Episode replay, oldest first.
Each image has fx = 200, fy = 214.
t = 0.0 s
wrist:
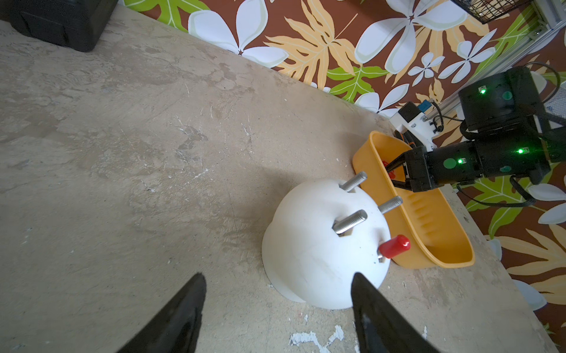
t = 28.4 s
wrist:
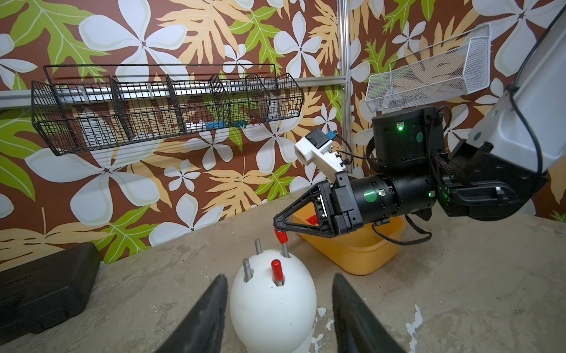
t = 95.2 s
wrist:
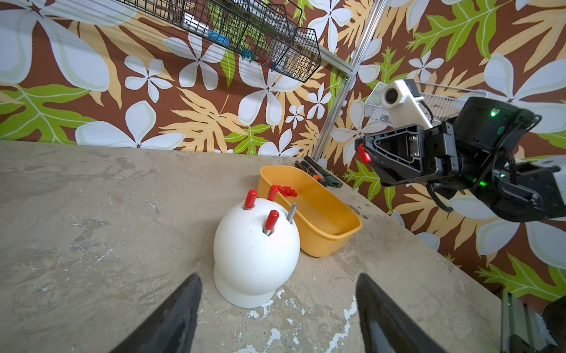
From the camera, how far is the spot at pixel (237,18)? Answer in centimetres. 49.1cm
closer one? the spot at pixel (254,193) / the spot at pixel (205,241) the spot at pixel (254,193)
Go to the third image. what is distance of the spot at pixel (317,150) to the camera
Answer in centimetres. 98.1cm
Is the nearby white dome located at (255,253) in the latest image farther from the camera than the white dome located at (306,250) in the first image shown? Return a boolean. true
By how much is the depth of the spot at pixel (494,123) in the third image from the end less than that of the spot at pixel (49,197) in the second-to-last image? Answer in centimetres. 21.2cm
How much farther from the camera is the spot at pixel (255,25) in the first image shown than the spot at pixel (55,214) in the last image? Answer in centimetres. 16.1cm
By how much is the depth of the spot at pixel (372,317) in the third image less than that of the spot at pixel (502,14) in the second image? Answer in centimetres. 38.3cm
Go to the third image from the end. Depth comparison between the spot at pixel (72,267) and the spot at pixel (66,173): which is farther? the spot at pixel (66,173)
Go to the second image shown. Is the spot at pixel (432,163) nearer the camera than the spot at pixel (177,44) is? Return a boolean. true
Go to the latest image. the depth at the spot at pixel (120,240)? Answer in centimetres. 27.8cm
